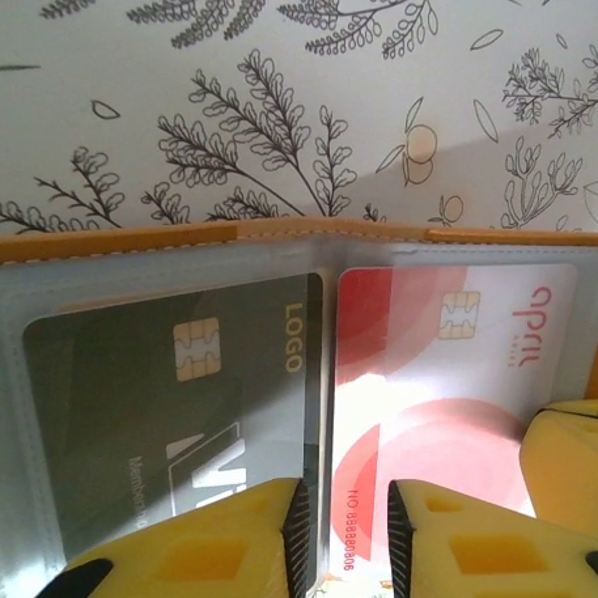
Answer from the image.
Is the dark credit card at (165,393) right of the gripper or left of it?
Left.

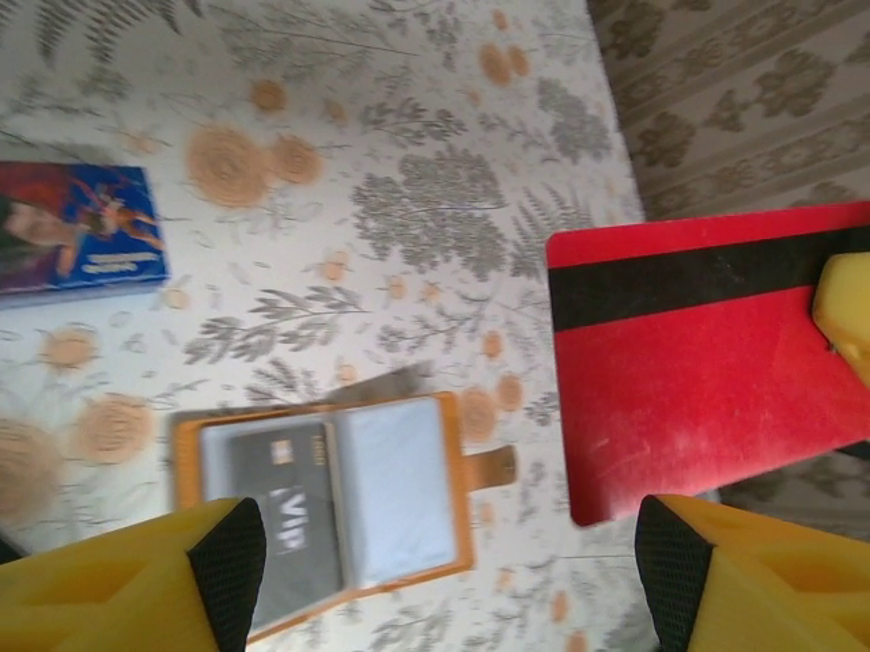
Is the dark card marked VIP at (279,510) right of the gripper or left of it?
Left.

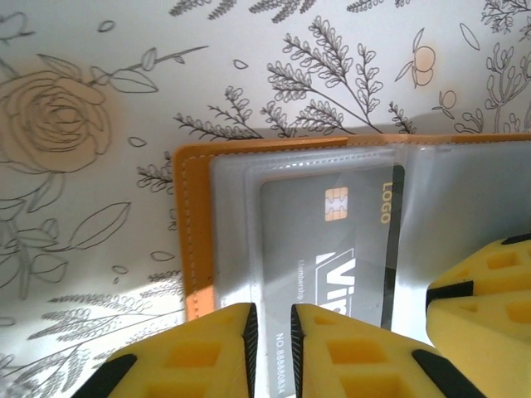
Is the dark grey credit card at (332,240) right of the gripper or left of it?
Right.

